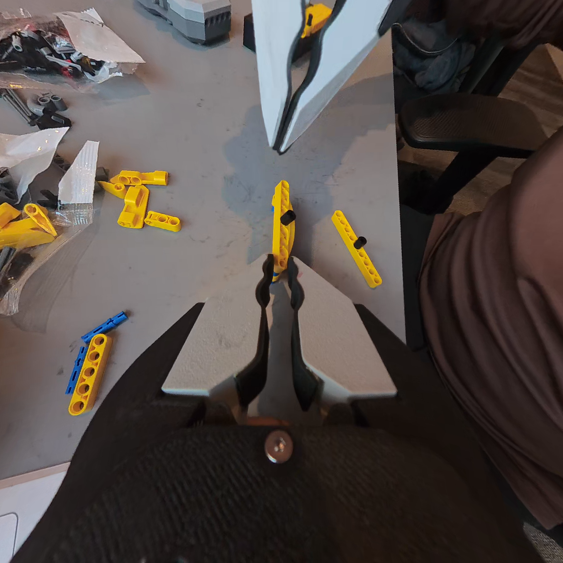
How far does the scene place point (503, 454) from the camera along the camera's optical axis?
9.83 inches

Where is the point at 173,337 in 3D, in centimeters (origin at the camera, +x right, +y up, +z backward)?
(-3.7, -1.9, -8.0)

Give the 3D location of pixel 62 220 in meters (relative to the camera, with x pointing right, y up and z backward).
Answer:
(-0.141, 0.039, -0.152)

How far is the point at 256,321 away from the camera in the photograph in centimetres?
8.6

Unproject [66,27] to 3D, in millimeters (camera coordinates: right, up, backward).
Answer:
(-162, 192, -178)

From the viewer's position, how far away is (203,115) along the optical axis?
22.2cm

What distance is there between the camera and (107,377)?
13.2 centimetres

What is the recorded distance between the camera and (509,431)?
0.237 metres

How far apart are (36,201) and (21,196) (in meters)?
0.016

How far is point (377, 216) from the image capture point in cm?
22.0

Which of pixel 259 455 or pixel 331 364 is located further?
pixel 331 364

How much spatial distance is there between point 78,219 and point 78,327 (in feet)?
0.231

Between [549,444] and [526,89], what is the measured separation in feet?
9.514

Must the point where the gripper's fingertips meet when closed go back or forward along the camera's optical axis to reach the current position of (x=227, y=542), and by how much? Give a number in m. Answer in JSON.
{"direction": "back", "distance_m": 0.114}

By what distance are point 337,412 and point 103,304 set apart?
0.152 metres

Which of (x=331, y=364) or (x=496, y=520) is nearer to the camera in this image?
(x=496, y=520)

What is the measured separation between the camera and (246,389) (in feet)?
0.232

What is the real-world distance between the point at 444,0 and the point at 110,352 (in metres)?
0.411

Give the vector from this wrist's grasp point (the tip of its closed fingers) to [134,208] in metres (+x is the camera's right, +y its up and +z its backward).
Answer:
(-0.106, 0.038, -0.018)

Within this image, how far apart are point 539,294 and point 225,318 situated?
10.36 inches

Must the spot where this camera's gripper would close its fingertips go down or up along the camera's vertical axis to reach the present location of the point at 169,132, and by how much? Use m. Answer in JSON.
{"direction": "up", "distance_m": 0.115}

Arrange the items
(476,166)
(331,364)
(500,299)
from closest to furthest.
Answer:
(331,364)
(500,299)
(476,166)

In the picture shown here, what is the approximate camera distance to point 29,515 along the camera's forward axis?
0.346 ft

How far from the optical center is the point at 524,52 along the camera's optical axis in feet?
2.109

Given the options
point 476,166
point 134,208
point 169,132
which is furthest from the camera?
point 476,166

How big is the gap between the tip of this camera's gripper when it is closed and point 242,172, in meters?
0.103
